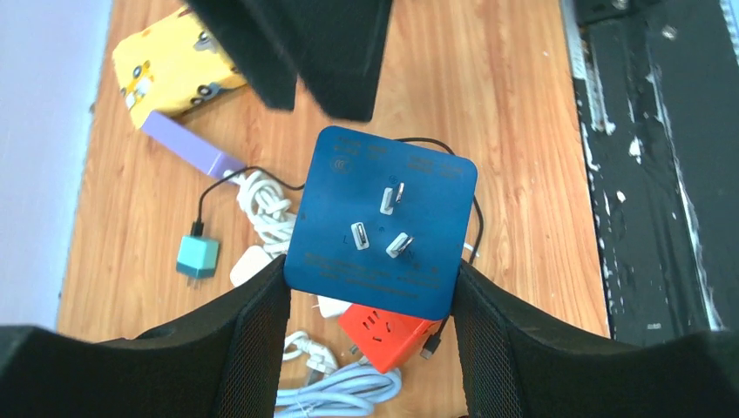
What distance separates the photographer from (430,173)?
0.437ft

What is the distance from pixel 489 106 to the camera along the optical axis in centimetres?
37.3

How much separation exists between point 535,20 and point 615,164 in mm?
167

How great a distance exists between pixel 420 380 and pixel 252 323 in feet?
0.943

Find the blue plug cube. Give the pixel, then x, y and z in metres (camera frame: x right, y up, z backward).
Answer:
(382, 221), at (0.002, -0.003, -0.131)

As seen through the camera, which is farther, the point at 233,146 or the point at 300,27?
the point at 233,146

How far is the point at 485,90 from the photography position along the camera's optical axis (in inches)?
14.88

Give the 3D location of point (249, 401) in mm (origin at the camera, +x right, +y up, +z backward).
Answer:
(-32, -47, -93)

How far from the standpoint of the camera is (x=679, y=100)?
1.013 feet

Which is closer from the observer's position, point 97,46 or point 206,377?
point 206,377

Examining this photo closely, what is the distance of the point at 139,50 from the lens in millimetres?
555

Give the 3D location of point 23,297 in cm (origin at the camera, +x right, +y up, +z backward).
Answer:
(-51.2, -12.3, -54.0)

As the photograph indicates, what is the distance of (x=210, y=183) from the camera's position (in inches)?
19.36

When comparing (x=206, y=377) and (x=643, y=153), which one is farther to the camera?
(x=643, y=153)

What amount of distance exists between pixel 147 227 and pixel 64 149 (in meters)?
0.248

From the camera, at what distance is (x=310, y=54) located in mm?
84

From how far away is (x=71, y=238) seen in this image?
1.975ft

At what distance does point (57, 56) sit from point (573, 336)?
83.4 centimetres
